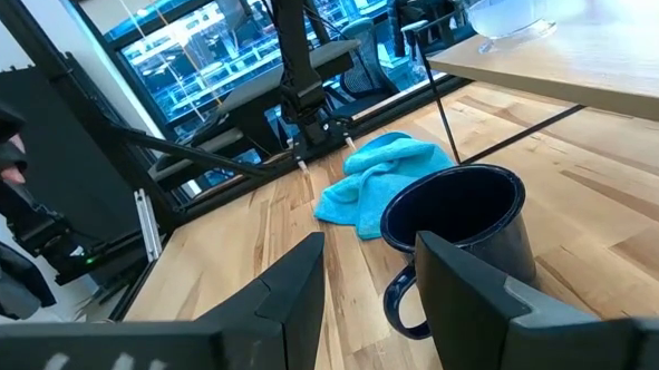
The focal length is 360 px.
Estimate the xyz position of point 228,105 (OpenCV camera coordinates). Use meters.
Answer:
(-0.308, -0.244, 1.109)

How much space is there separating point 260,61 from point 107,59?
4.676ft

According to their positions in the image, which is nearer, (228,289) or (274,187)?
(228,289)

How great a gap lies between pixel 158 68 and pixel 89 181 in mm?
1257

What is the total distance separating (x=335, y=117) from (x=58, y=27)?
3.674 m

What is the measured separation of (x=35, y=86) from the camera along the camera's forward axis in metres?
2.878

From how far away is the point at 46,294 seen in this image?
2559 mm

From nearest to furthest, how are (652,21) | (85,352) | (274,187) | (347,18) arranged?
1. (85,352)
2. (652,21)
3. (274,187)
4. (347,18)

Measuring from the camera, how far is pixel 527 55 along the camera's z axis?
0.276 metres

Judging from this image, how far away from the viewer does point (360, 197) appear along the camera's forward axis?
1.544 feet

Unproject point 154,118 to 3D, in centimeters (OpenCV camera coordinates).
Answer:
(-174.1, -66.2, 363.1)

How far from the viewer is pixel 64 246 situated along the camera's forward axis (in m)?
0.799

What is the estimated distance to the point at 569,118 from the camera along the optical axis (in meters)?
0.453

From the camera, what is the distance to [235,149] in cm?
111.0

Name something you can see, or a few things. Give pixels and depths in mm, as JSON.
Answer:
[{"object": "black mug", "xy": [456, 229], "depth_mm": 309}]

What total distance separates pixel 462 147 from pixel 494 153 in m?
0.058

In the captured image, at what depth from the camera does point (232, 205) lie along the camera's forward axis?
0.757m

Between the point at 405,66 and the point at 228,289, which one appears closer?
the point at 228,289
